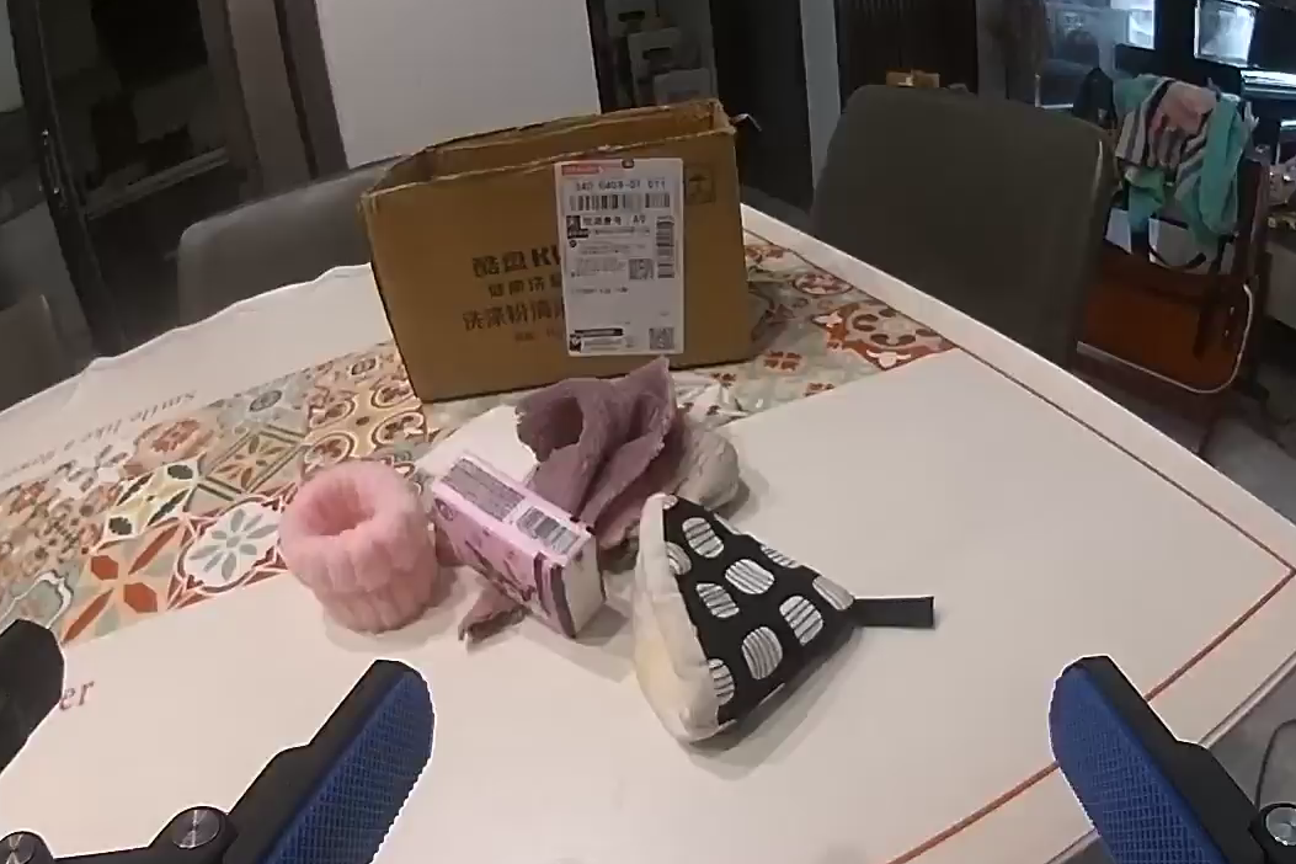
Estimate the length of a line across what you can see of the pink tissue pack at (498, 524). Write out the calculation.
Real size: about 8.2 cm
Endpoints: (437, 480), (604, 602)
Size in the image = sqrt((604 - 437)^2 + (602 - 480)^2) = 207 px
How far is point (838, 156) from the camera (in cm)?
74.5
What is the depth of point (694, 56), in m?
3.581
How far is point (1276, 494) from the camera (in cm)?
132.7
